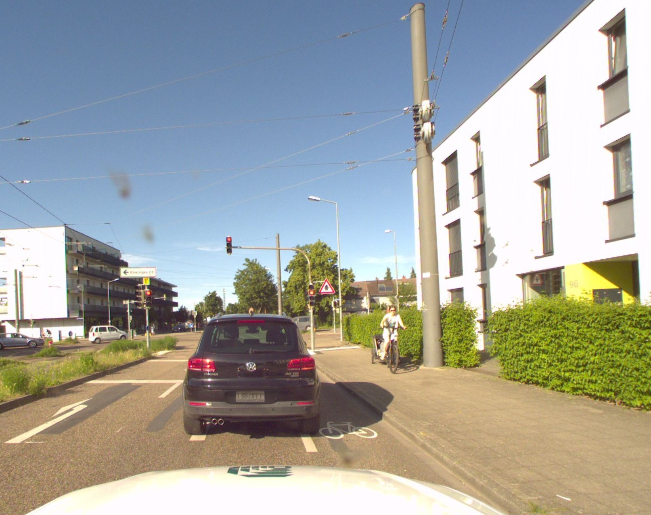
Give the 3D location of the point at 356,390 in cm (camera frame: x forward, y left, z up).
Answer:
(779, -57, -263)

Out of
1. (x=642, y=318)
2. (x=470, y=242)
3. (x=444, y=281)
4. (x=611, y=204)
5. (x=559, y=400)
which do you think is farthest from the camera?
(x=444, y=281)

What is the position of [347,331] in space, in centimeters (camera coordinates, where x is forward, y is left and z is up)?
(2245, -104, -418)

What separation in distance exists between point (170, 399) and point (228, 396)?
332 centimetres

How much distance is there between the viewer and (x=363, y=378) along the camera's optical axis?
940 cm

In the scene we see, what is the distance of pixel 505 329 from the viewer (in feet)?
29.4

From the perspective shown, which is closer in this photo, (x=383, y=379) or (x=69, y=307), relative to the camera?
(x=383, y=379)

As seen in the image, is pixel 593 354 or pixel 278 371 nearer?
pixel 278 371

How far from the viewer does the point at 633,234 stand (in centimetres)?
1052

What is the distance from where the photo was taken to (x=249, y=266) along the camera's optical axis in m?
67.7

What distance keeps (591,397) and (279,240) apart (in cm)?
4700

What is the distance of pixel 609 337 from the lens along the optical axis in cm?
662

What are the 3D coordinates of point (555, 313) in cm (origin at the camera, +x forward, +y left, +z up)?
(750, -383, -101)

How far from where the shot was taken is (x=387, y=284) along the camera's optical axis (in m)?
77.6

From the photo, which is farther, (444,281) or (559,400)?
(444,281)

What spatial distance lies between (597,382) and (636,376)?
71cm

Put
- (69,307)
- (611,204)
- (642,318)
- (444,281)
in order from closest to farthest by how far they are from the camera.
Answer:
(642,318), (611,204), (444,281), (69,307)

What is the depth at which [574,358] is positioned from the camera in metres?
7.20

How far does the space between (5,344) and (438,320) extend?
3458cm

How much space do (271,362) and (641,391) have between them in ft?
17.5

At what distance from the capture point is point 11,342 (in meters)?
28.2

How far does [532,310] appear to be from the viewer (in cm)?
807

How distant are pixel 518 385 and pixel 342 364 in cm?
549
